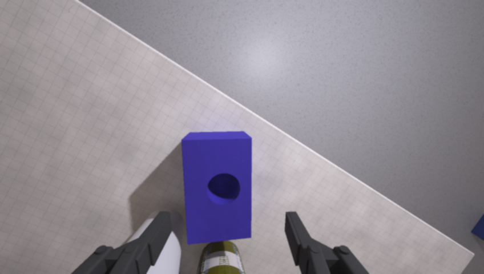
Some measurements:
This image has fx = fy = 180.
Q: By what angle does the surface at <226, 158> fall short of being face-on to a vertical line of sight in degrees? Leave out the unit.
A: 0
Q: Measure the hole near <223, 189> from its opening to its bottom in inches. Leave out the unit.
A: 1.0
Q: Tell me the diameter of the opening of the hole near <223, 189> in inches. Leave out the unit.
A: 1.4
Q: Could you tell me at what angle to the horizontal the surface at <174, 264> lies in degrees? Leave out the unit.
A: 84
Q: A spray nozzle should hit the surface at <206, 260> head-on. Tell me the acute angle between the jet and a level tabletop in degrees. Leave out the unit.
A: 6
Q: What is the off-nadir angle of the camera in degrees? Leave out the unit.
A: 12
